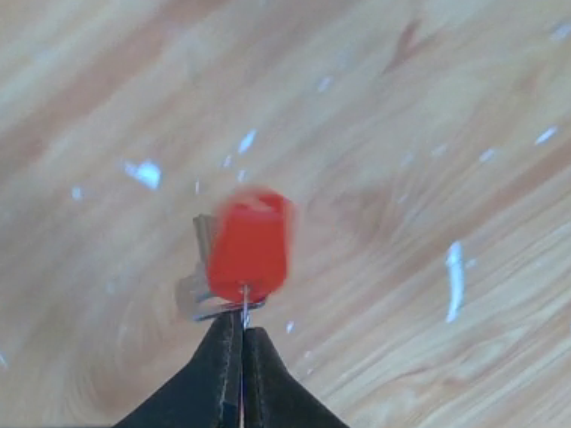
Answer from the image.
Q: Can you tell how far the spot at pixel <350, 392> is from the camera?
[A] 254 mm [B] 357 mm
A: [A]
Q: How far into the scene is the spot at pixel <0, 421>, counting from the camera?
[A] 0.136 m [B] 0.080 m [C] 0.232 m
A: [C]
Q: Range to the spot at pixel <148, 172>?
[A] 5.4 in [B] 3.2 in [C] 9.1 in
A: [C]
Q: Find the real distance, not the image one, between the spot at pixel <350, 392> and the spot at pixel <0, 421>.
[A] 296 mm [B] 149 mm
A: [B]
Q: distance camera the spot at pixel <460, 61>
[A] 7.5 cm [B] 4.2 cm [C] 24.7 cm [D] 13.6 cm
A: [C]
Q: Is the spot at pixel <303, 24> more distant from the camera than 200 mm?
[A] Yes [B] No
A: [A]
